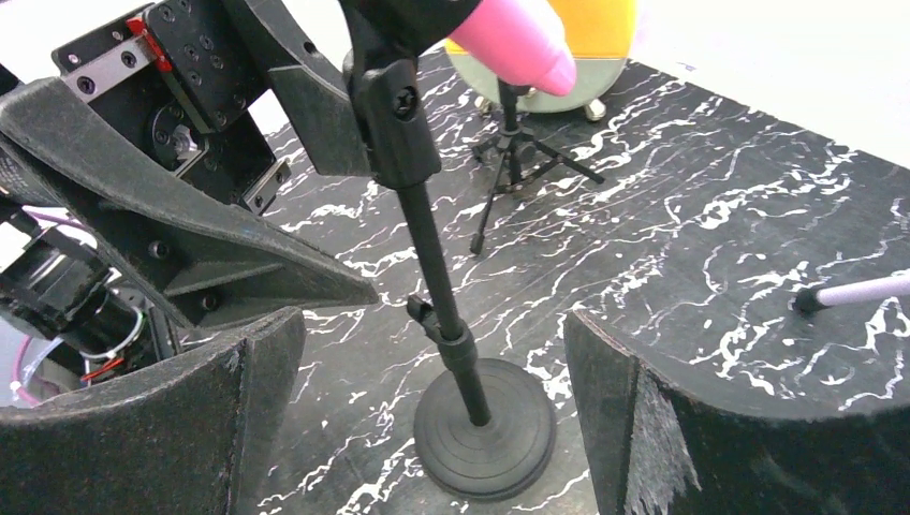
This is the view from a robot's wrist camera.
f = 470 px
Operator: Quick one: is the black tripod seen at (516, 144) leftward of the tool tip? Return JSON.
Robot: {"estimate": false}
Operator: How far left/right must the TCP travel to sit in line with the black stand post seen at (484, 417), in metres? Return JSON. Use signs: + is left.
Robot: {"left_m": -0.03}
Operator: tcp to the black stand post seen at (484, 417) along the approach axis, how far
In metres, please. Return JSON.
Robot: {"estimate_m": 0.05}
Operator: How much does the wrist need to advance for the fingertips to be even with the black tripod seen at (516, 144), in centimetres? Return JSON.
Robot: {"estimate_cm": 31}
